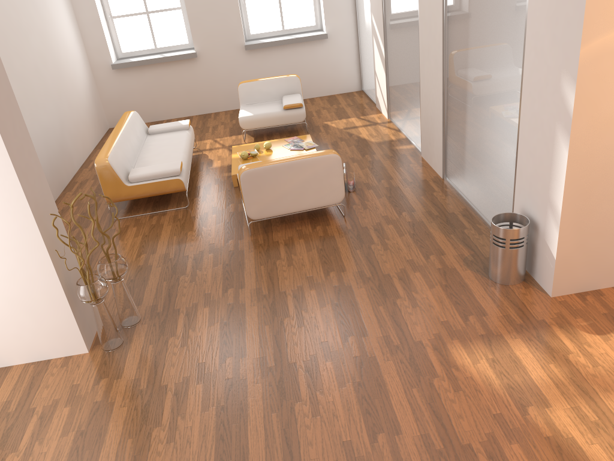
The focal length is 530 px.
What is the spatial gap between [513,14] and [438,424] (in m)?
2.63

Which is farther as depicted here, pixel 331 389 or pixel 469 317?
pixel 469 317

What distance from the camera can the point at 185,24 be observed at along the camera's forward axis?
855 centimetres

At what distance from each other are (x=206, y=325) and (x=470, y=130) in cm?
273

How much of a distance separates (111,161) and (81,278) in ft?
7.09

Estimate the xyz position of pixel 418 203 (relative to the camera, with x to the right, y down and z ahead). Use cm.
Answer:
(106, -25, 503)

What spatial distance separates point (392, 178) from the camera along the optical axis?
562cm

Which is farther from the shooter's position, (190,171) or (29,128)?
(190,171)

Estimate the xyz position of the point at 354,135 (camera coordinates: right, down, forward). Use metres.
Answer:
(0.63, -1.25, 7.01)

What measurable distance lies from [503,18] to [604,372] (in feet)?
7.76

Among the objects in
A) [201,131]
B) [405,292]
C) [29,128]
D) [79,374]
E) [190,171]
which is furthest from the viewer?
[201,131]

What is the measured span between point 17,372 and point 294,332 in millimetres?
1866

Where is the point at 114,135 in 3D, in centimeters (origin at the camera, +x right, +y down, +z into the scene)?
(-215, -106, 595)

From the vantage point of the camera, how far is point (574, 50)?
2868 millimetres

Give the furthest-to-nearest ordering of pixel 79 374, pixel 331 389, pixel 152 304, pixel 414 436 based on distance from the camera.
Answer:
pixel 152 304
pixel 79 374
pixel 331 389
pixel 414 436

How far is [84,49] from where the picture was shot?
27.0ft

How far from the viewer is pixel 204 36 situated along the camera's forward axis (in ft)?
27.4

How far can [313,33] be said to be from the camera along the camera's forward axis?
28.2 ft

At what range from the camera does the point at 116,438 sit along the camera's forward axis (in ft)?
9.66

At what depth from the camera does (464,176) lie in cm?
486

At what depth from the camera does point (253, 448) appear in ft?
9.10

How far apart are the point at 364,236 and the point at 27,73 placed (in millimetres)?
4345
